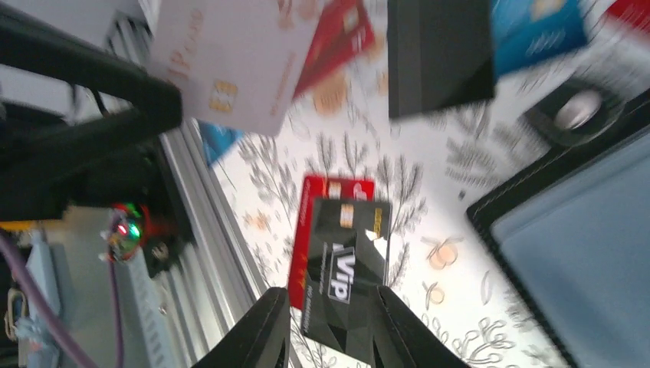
On which side, left or right, of the fingers is the card holder near column 560, row 225? -> Right.
Determine which is closer to the fingertips between the red VIP card near column 321, row 187 and the black Vip card near column 350, row 222. -> The black Vip card.
Along the gripper's pointing direction, how far is the fingertip plane from the card holder near column 560, row 225? Roughly is fine. -> Roughly 3 centimetres.
